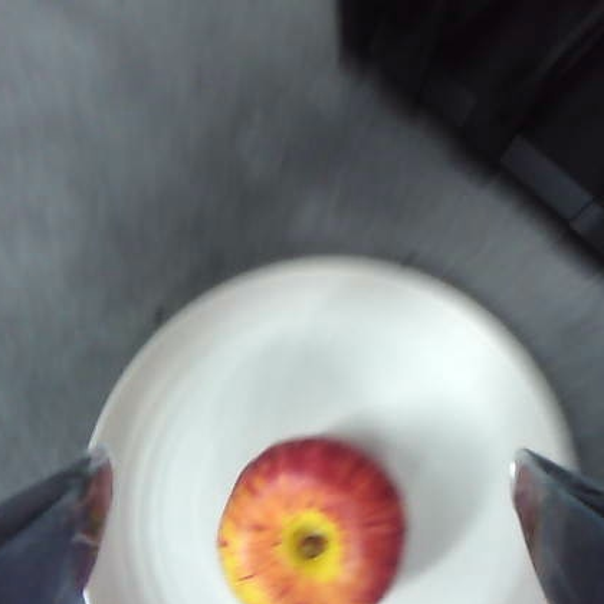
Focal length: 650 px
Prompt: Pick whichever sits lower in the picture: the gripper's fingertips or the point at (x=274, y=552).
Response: the point at (x=274, y=552)

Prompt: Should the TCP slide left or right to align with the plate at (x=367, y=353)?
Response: right

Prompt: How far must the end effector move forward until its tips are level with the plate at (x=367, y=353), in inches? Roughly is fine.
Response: roughly 6 inches

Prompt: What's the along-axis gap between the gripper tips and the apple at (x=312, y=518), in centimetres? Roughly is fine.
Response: roughly 6 centimetres

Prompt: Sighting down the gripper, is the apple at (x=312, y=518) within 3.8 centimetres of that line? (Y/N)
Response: N

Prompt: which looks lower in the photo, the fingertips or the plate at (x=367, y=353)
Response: the fingertips

